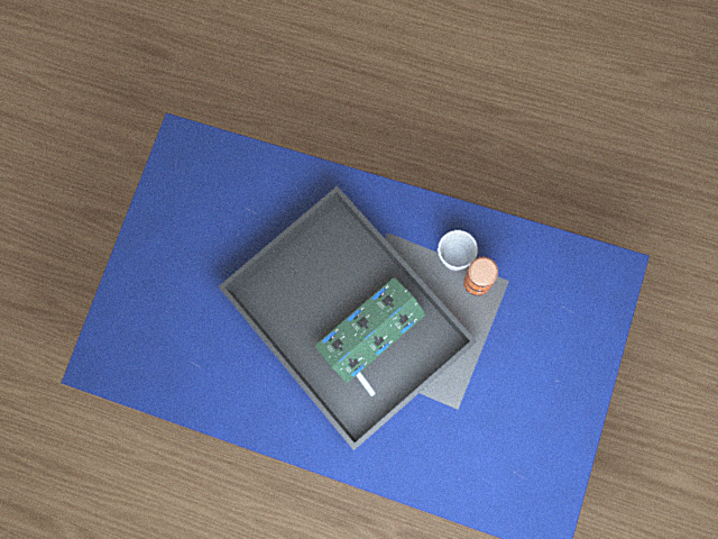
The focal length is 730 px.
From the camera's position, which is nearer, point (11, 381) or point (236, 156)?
point (236, 156)

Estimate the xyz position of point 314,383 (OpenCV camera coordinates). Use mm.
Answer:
(-86, 222, 1422)

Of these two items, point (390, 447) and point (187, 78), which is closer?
point (390, 447)

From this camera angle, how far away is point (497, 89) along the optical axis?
2.139 metres

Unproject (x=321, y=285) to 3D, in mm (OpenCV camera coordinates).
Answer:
(-75, 32, 1456)

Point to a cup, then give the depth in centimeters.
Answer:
[457, 249], 144.8 centimeters

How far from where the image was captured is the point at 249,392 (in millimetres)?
1433

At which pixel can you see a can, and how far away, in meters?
(480, 276), 1.304 meters

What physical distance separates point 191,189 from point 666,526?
4.808 ft

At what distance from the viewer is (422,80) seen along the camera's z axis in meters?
2.160

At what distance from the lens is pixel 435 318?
1.428m

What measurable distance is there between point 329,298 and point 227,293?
0.201m

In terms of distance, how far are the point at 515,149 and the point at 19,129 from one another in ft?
4.900

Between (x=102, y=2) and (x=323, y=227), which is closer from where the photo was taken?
(x=323, y=227)

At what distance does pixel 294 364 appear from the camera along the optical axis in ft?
4.696

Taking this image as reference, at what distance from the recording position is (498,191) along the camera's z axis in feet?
6.835

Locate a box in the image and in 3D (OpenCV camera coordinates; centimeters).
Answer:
(370, 330), at (2.2, 11.3, 134.3)

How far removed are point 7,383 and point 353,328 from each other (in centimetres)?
125.0

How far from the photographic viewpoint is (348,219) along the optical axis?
1.476 meters

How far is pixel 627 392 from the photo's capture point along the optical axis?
195.8 cm
